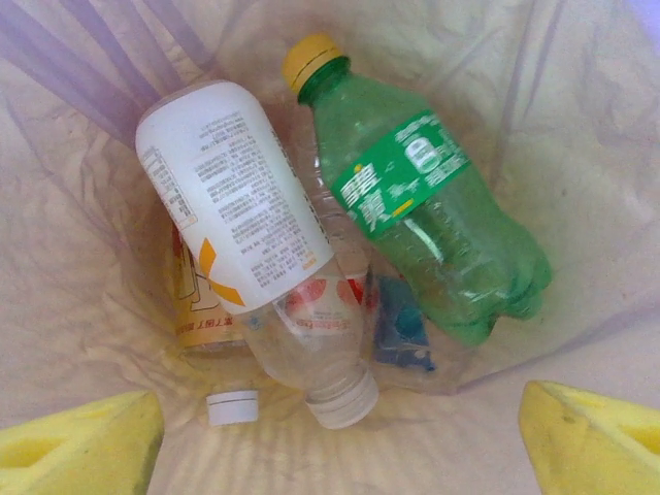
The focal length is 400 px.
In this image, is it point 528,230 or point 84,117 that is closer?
point 84,117

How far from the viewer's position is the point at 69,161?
185 millimetres

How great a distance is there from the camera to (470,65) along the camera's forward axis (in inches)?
7.19

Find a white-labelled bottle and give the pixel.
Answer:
(237, 196)

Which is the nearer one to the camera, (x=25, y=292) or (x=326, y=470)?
(x=25, y=292)

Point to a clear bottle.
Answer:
(320,345)

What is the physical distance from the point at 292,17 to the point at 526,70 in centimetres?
10.7

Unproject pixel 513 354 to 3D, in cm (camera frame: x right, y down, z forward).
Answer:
(8.8, 5.2, 19.5)

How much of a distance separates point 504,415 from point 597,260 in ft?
0.27

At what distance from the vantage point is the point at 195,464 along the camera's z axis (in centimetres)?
20.9

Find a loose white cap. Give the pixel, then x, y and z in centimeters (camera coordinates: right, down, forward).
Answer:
[232, 405], at (-5.9, 9.2, 23.4)

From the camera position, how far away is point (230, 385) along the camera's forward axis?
0.810ft

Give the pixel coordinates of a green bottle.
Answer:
[433,227]

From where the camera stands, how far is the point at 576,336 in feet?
0.54

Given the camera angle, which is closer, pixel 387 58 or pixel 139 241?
pixel 387 58

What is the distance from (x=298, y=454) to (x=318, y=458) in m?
0.01

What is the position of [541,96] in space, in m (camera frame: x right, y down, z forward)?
(0.085, -0.062, 0.162)

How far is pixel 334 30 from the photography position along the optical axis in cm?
19.5

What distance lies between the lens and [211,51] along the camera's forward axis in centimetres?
19.2

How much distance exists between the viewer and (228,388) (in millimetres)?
246
